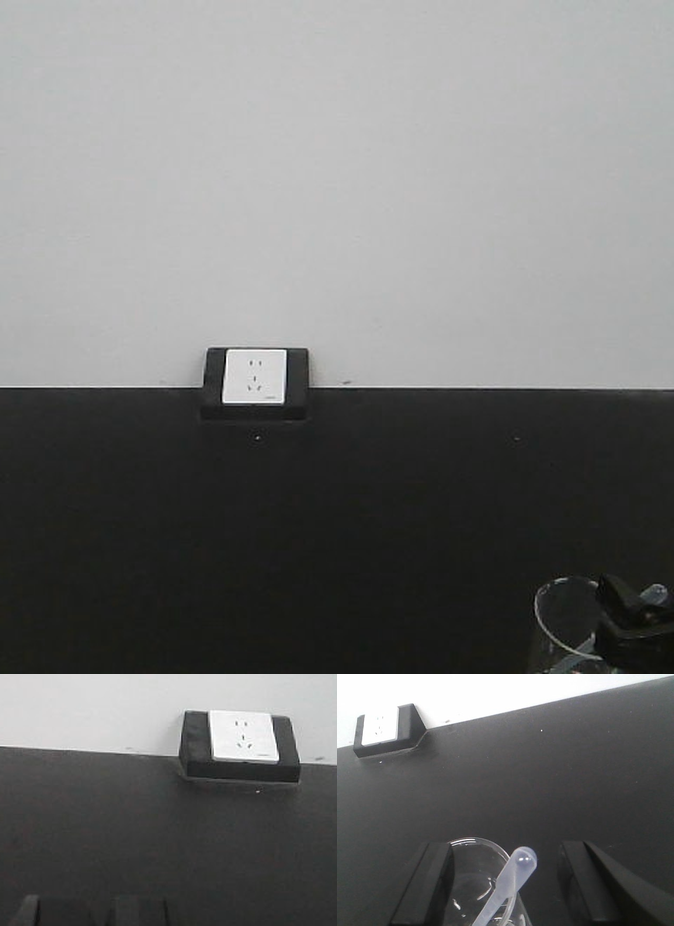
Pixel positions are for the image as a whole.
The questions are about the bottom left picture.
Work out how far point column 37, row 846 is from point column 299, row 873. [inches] 9.2in
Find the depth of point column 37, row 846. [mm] 537mm
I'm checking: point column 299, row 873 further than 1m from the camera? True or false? false
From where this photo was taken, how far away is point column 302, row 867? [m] 0.556m
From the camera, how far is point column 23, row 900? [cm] 44.9cm
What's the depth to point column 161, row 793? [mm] 696mm
